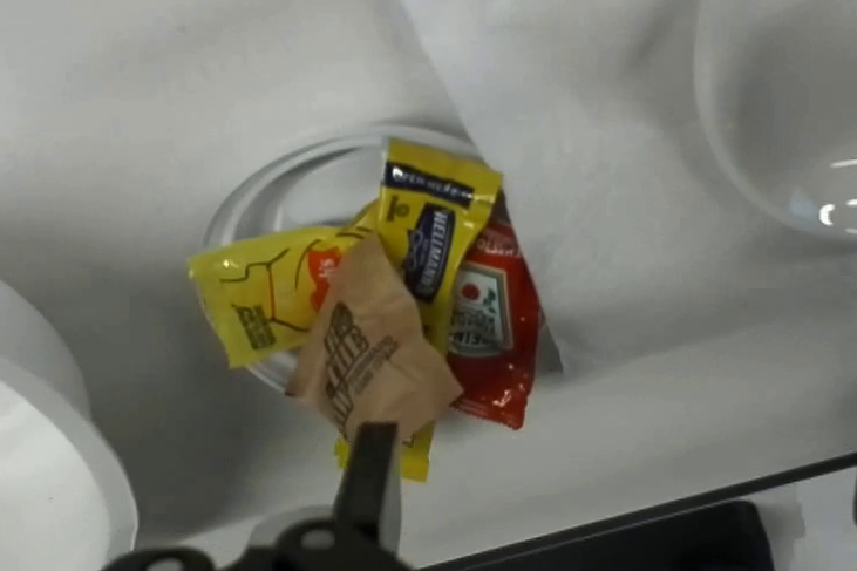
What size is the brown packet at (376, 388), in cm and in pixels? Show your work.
Actual size ≈ 4.2 cm
Endpoints: (324, 299), (407, 440)
Apparent size = √((407 - 324)² + (440 - 299)²) = 164 px
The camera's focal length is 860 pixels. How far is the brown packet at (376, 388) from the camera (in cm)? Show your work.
Depth = focal length × actual size / apparent size = 860 × 4.2 / 164 = 22.0 cm
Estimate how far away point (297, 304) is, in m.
0.230
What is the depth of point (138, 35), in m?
0.194
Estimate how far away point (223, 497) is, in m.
0.308
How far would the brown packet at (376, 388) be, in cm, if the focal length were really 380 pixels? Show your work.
Depth = focal length × actual size / apparent size = 380 × 4.2 / 164 = 9.7 cm
